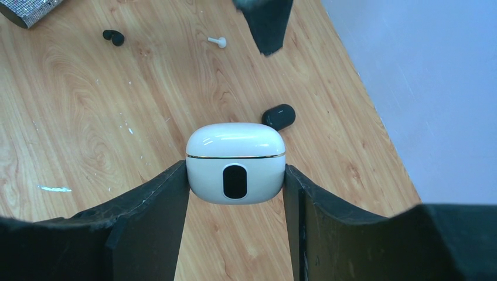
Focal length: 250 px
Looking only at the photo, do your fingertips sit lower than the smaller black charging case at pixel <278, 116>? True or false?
true
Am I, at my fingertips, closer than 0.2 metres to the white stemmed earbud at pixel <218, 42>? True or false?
false
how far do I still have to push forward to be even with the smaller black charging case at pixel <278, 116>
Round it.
approximately 21 centimetres
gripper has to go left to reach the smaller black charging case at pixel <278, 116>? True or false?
false
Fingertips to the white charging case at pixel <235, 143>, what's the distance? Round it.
approximately 3 centimetres
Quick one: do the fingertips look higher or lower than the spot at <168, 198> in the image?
higher
